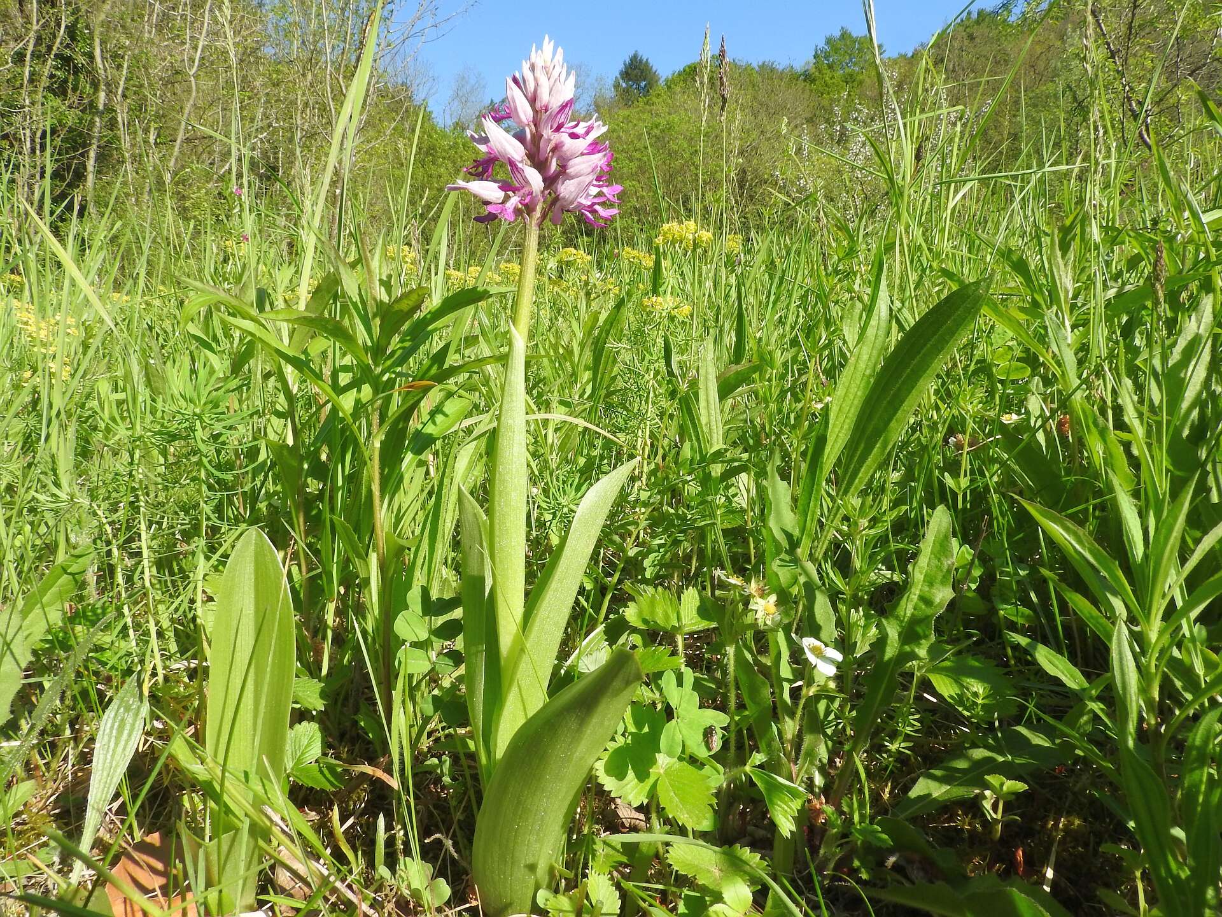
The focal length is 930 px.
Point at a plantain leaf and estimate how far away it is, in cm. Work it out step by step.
Location: (909, 624)
Endpoints: (855, 746), (948, 511)
Size in pixels = sqrt((948 - 855)**2 + (746 - 511)**2) = 253 px
Actual size ~ 9.1 cm
Distance from the camera = focal length * actual size / size in pixels = 930 * 9.1 / 253 = 33.5 cm
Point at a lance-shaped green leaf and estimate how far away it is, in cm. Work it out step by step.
Location: (510, 504)
Endpoints: (499, 749), (513, 332)
Size in pixels = sqrt((513 - 499)**2 + (749 - 332)**2) = 417 px
Actual size ~ 13.5 cm
Distance from the camera = focal length * actual size / size in pixels = 930 * 13.5 / 417 = 30.1 cm
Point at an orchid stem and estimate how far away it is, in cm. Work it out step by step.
Location: (527, 281)
Endpoints: (522, 342), (533, 220)
Size in pixels = sqrt((533 - 522)**2 + (342 - 220)**2) = 122 px
Actual size ~ 4.3 cm
Distance from the camera = focal length * actual size / size in pixels = 930 * 4.3 / 122 = 32.8 cm
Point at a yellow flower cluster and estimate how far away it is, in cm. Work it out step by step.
Location: (44, 334)
Endpoints: (20, 300), (71, 374)
Size in pixels = sqrt((71 - 20)**2 + (374 - 300)**2) = 90 px
Actual size ~ 4.9 cm
Distance from the camera = focal length * actual size / size in pixels = 930 * 4.9 / 90 = 50.6 cm
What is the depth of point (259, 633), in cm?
30.6
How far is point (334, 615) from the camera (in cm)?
40.8
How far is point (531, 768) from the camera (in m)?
0.284
